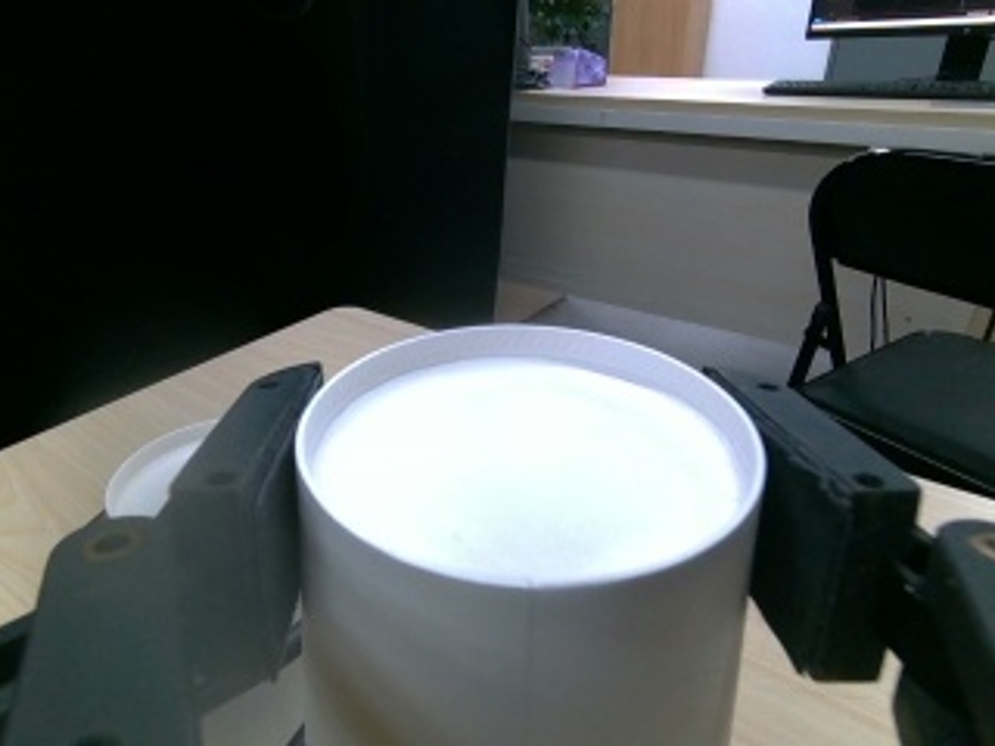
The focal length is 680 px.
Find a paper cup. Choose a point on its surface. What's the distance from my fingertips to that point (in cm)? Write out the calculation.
Where the fingertips would meet: pixel (502, 411), depth ≈ 11.2 cm
Paper cup: pixel (530, 464), depth ≈ 8.5 cm
Ahead = object depth − fingertip depth = 8.5 − 11.2 = -2.7 cm
Right of the fingertips ≈ 0.1 cm
Down from the fingertips ≈ 0.5 cm
Straight-line distance = √(ahead² + right² + down²) = √((-2.7)² + 0.1² + 0.5²) = 2.7 cm
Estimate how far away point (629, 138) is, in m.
1.505
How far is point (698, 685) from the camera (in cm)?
7.3
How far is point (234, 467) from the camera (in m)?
0.073
